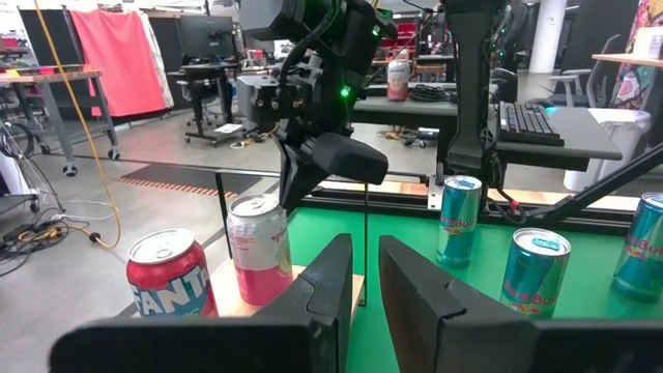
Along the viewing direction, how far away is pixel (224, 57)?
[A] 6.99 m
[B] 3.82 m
B
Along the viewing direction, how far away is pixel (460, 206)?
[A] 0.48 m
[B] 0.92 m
A
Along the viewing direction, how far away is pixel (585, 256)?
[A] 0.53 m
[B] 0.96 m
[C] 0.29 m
A
